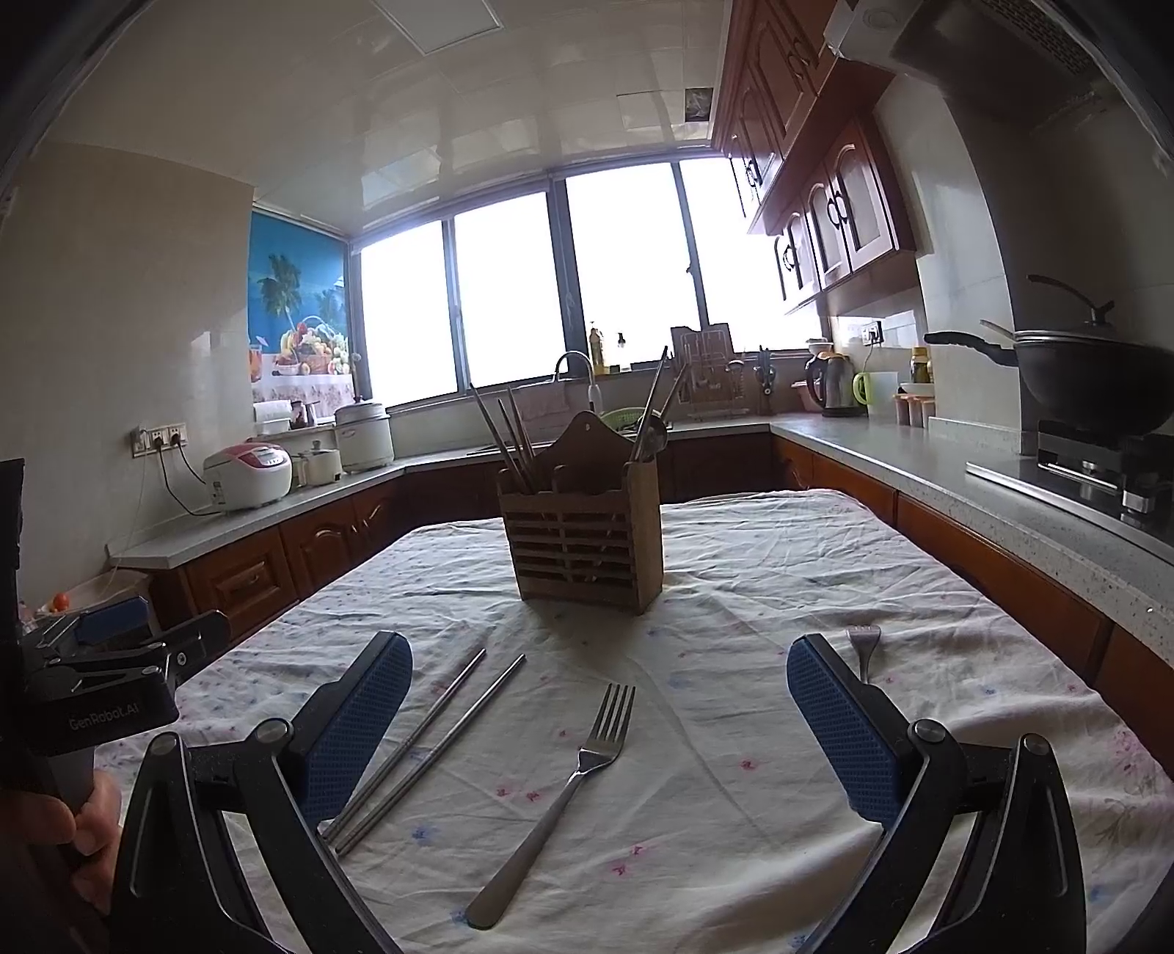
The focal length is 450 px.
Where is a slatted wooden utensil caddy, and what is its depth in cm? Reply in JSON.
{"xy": [585, 541], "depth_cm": 41.4}
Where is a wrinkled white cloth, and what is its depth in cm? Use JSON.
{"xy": [719, 836], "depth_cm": 16.2}
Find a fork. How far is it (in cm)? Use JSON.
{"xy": [601, 750], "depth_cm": 23.7}
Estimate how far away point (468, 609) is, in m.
0.452
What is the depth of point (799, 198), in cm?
129.5
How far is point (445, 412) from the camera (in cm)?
225.7
